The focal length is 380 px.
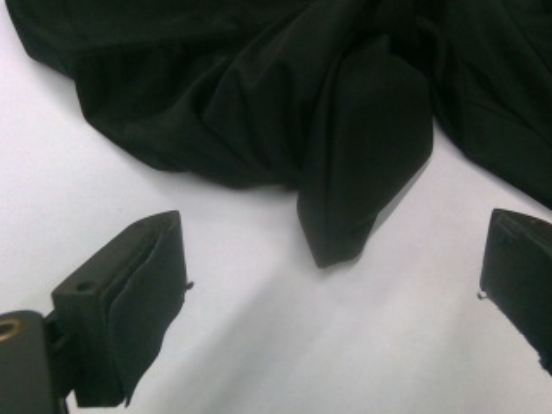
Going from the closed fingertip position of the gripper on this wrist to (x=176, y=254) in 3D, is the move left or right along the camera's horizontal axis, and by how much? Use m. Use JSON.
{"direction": "left", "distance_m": 0.040}

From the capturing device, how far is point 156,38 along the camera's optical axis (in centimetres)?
20.9

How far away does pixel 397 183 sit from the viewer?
178mm

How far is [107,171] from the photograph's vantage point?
17.8 cm

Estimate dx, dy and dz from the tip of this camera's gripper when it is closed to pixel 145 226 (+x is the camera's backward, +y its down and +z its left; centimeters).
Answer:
(2.4, -0.3, 4.6)

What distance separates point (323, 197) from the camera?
15.4 centimetres

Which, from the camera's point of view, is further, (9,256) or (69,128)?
(69,128)

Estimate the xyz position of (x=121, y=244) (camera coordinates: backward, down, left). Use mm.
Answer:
(-81, 8, 32)

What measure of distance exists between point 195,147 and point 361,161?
0.247 ft

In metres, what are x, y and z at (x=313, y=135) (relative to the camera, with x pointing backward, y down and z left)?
(-0.151, -0.029, -0.015)

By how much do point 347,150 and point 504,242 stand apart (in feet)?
0.259

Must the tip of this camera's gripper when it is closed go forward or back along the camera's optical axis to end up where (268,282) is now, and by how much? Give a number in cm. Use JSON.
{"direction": "forward", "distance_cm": 4.1}

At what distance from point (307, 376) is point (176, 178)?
104 mm

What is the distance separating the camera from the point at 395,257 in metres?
0.162

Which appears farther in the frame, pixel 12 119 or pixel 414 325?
pixel 12 119

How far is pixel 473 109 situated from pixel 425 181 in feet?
0.208

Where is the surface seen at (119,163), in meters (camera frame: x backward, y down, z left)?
(-0.180, -0.021, 0.073)

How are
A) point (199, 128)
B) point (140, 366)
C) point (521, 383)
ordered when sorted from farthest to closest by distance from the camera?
1. point (199, 128)
2. point (521, 383)
3. point (140, 366)

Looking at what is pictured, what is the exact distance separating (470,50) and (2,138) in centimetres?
26.0

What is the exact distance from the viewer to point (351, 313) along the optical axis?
0.487 feet

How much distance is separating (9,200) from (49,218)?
0.020 metres

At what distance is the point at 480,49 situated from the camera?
0.221 metres

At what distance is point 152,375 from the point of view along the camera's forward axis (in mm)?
133

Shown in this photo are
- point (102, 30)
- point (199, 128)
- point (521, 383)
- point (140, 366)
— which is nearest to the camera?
point (140, 366)

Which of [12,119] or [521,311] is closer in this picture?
[521,311]

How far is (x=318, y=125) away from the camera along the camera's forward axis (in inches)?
5.81

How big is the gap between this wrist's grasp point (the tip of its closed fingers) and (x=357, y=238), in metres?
0.053
